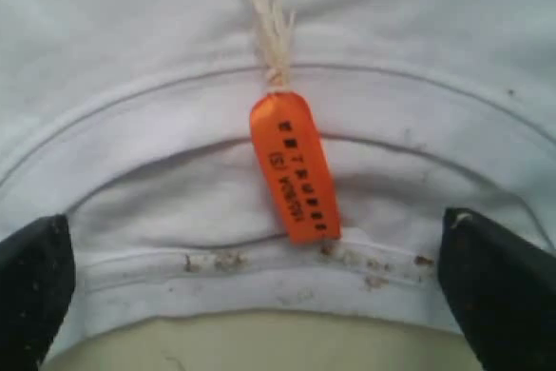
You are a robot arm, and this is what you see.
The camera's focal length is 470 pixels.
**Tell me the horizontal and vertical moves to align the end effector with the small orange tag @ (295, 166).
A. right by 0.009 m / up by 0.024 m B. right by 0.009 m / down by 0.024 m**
A

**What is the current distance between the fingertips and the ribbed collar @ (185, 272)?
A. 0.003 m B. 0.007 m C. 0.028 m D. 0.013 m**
C

